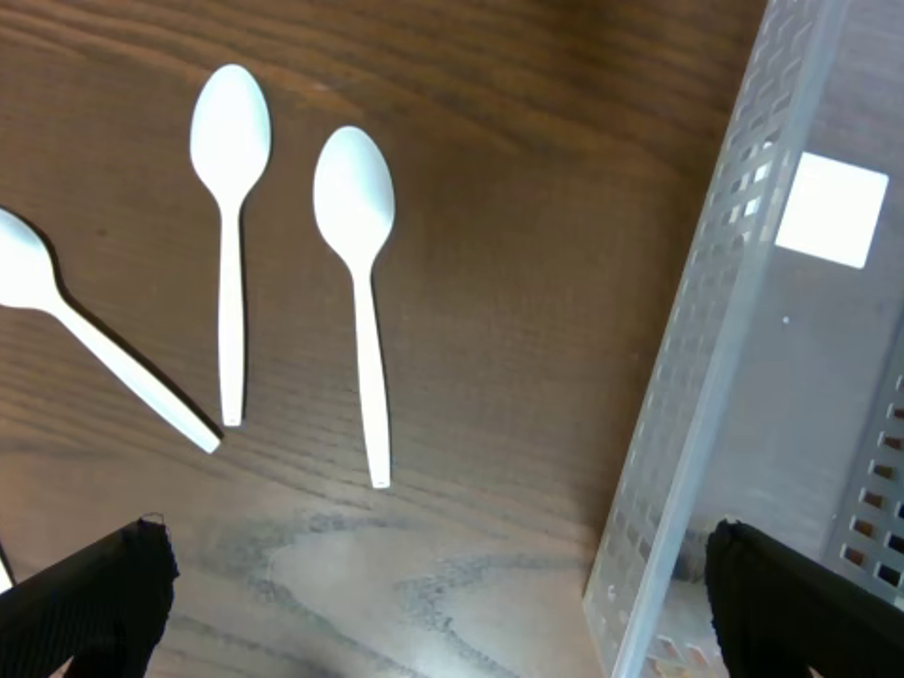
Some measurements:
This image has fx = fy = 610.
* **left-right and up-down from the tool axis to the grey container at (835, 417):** 19.0 centimetres to the right; 8.7 centimetres down
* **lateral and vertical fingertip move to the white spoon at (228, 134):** 9.4 centimetres to the left; 3.3 centimetres up
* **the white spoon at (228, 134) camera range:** 28.2 centimetres
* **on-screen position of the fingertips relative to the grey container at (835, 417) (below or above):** below
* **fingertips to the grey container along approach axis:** 17.1 centimetres
